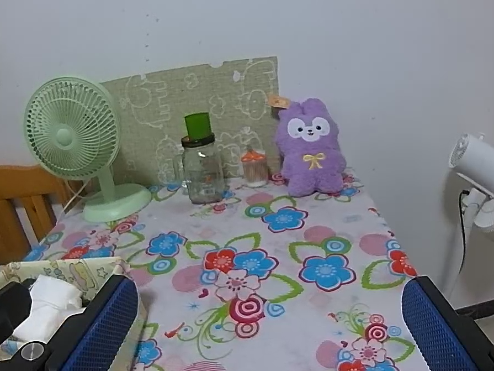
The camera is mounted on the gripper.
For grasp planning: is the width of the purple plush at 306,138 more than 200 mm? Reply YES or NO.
NO
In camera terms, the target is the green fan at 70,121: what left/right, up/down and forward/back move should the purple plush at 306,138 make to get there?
Left: 451 mm, up: 23 mm and back: 147 mm
